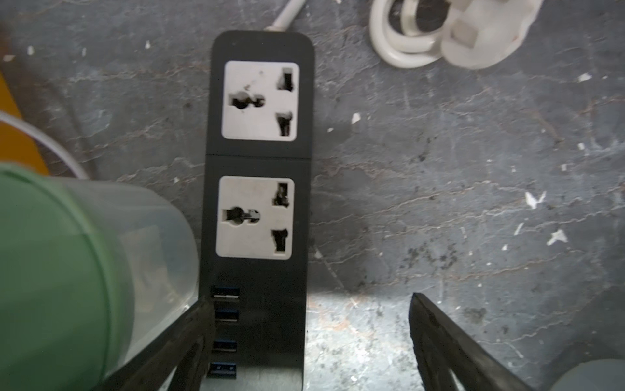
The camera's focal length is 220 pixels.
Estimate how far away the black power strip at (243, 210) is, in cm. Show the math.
Actual size: about 4.7 cm
Edges: (203, 209), (309, 213)
Apparent size = sqrt((309 - 203)^2 + (213 - 209)^2) = 106 px
Depth = focal length * actual size / apparent size = 220 * 4.7 / 106 = 9.8 cm
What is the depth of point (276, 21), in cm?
13.0
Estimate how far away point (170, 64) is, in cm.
13.1
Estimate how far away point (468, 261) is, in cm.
12.5
